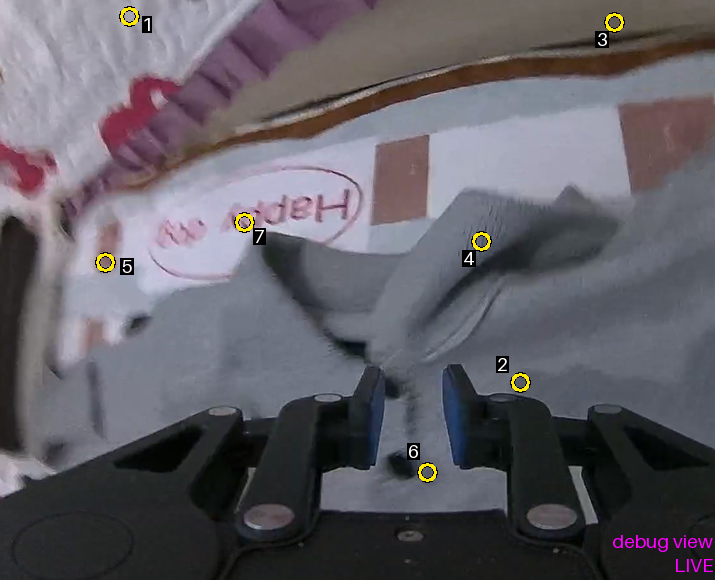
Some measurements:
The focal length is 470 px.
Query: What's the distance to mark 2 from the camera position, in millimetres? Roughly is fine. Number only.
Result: 221
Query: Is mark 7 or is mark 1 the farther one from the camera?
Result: mark 7
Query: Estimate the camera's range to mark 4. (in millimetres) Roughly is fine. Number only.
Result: 210
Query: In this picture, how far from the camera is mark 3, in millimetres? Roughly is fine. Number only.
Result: 240
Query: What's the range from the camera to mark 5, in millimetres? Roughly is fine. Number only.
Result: 544
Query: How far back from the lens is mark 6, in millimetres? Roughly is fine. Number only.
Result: 249
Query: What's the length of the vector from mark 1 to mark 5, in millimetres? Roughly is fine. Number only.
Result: 342
